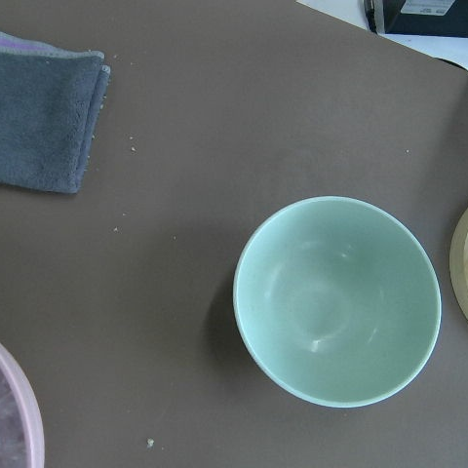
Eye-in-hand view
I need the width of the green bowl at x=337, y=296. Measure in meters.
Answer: 0.133
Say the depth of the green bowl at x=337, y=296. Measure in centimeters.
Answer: 33.7
